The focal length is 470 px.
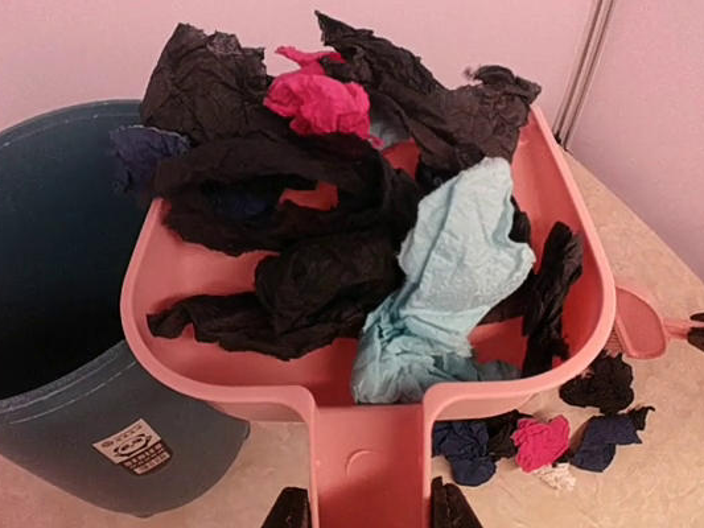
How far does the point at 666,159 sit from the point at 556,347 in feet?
2.510

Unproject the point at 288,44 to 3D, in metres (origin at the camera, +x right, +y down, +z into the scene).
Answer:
(-0.079, -0.270, 0.528)

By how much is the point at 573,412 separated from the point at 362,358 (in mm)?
429

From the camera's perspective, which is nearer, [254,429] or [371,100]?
[371,100]

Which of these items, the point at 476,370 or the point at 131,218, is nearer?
the point at 476,370

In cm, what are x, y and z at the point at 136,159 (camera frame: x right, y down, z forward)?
(-6.9, -3.4, 13.7)

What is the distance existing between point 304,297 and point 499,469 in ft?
1.214

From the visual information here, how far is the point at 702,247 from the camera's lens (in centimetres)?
64.1

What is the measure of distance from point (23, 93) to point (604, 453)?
73.6cm

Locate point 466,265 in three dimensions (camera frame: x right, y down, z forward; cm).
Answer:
(2.7, 0.0, 10.6)

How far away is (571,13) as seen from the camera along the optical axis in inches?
26.24

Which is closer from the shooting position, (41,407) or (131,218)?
(41,407)

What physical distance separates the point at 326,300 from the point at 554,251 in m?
0.067

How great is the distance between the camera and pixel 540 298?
12.2cm

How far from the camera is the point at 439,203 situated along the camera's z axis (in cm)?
10.5

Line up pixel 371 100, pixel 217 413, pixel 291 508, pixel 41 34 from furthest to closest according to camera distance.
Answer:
1. pixel 41 34
2. pixel 217 413
3. pixel 371 100
4. pixel 291 508

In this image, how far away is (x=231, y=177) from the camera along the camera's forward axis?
0.420ft

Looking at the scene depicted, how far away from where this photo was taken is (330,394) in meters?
0.124

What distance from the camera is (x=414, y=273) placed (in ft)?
0.362

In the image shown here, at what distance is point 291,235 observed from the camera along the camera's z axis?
0.133m

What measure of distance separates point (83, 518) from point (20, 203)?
28.3 cm

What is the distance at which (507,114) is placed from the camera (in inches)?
6.04

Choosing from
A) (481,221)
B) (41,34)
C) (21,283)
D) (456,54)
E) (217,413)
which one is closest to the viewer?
(481,221)
